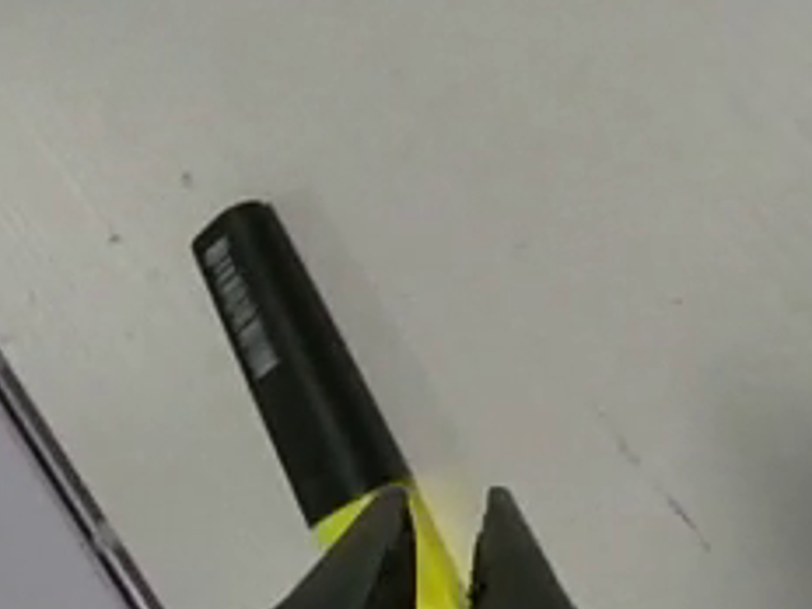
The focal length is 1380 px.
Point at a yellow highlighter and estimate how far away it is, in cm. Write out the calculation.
Location: (327, 425)
Edges: (274, 450), (373, 398)
Span in the image = sqrt((373 - 274)**2 + (450 - 398)**2) = 112 px
True span ~ 2.6 cm
Distance = focal length * true span / span in the image = 1380 * 2.6 / 112 = 32.0 cm
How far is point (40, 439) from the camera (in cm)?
39.6
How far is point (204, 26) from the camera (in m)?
0.319
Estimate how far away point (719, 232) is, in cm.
24.8
